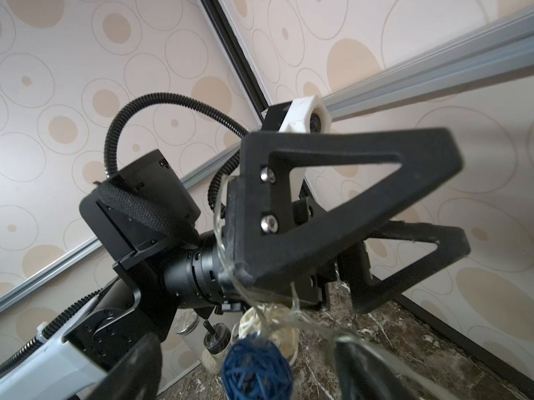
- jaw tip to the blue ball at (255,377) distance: 10 mm
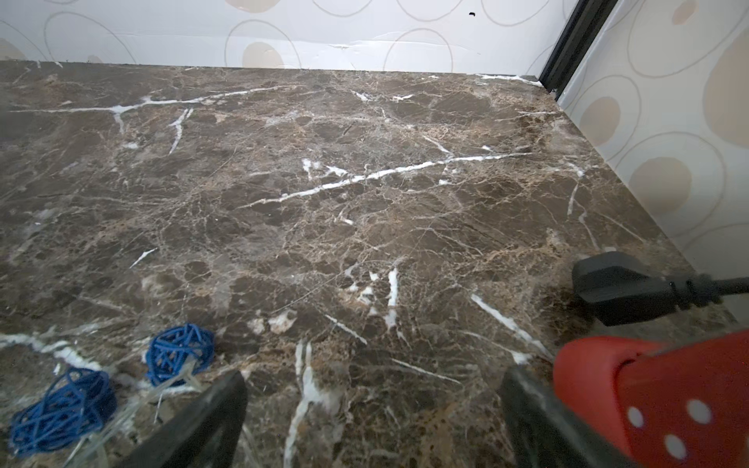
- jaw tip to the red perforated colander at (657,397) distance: 104 mm
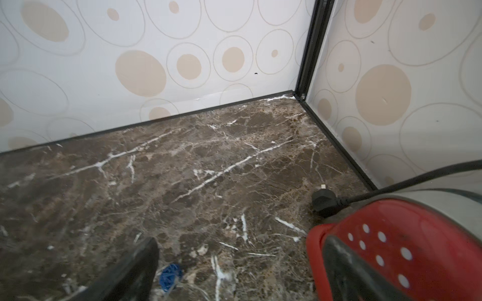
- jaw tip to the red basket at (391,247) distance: 104 mm
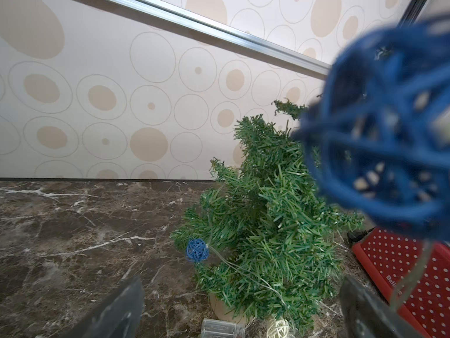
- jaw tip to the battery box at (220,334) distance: 330 mm
